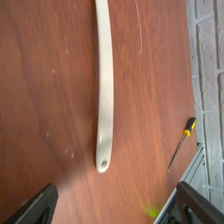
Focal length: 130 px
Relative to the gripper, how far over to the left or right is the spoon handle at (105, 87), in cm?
left by 1.2 cm
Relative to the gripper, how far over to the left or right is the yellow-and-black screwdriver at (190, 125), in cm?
right by 19.5 cm
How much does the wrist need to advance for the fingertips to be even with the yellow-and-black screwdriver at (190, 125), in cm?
22.6 cm
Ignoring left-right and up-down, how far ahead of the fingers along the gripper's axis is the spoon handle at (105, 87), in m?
0.060 m
